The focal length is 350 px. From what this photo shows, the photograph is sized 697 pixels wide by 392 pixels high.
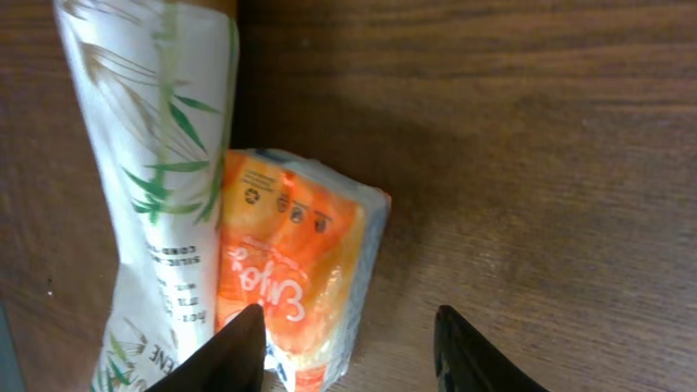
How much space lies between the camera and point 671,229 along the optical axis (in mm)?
84

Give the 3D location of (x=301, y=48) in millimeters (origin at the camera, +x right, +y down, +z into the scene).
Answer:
(-15, -49, 117)

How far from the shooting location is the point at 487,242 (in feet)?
0.342

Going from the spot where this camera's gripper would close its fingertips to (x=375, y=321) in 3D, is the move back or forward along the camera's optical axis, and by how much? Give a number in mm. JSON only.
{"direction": "forward", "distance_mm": 33}

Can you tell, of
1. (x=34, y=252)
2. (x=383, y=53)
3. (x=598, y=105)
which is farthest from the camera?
(x=34, y=252)

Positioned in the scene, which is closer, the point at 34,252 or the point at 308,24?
the point at 308,24

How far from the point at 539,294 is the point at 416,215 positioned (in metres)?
0.042

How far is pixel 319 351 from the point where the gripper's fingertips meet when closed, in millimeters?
21

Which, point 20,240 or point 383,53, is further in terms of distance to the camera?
point 20,240

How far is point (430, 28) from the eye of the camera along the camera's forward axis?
0.099 meters

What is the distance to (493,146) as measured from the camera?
0.321 ft

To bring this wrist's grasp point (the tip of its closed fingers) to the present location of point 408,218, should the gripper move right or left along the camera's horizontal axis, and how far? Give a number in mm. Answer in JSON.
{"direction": "right", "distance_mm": 21}

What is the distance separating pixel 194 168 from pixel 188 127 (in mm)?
12

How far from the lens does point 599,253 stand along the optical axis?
92 mm

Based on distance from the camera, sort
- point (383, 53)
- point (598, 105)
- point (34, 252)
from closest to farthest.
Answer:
point (598, 105)
point (383, 53)
point (34, 252)

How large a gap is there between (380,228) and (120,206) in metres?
0.089

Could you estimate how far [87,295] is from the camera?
8.49 inches

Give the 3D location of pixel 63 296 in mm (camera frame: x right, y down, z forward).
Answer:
(-185, 67, 230)

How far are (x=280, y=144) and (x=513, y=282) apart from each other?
0.089 m

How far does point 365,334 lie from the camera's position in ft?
0.430

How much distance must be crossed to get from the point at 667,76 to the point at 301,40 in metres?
0.098

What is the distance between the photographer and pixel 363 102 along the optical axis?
112 millimetres

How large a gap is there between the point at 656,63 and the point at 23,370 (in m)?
0.431

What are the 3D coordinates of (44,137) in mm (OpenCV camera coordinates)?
(-171, -33, 199)

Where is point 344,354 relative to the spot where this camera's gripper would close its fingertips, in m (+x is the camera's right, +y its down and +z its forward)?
(0.000, 0.020, 0.026)

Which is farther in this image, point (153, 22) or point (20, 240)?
point (20, 240)

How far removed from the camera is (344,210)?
0.096 meters
